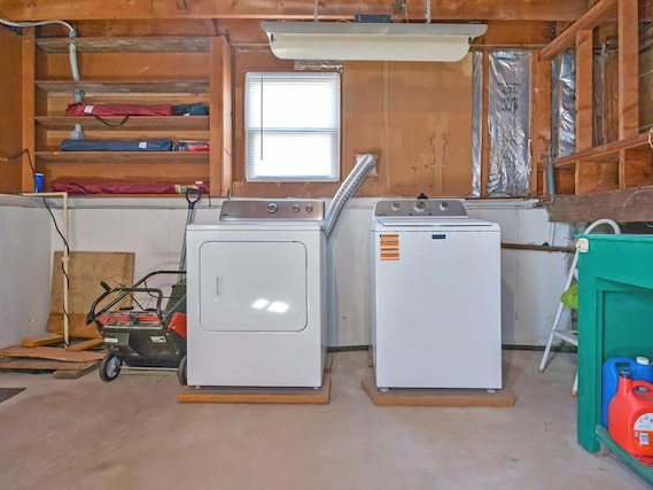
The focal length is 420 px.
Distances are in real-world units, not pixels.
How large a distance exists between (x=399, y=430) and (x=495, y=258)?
99 centimetres

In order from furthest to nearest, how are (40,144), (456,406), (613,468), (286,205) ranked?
(40,144)
(286,205)
(456,406)
(613,468)

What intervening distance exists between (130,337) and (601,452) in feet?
8.12

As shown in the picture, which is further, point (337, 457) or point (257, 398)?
point (257, 398)

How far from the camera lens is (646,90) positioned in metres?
2.84

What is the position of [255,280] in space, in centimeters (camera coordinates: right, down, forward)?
(-38, 19, 227)

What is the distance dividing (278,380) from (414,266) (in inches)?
38.0

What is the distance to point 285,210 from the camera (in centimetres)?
288

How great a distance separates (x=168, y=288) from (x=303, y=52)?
2.04 meters

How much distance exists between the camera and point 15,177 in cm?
320

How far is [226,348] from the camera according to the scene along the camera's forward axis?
2296mm

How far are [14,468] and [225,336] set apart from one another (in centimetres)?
98

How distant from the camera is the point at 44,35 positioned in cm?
328

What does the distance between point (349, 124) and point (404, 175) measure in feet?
1.93

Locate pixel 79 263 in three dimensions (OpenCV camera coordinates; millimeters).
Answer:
(-1909, 143, 3302)

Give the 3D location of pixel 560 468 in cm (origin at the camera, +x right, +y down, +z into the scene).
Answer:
(91, 87, 159)

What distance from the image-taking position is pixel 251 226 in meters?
2.28

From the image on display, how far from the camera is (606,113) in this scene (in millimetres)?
3109

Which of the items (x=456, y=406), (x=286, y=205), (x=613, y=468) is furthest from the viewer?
(x=286, y=205)

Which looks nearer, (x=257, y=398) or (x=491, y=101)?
(x=257, y=398)

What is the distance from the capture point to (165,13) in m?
2.93

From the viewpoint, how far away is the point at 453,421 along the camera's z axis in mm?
2003
